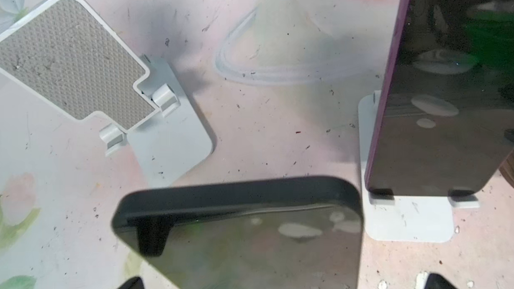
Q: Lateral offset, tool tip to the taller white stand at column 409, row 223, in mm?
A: Right 95 millimetres
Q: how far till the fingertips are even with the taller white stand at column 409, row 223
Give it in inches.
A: 3.7 inches
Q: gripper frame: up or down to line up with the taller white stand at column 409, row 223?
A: Down
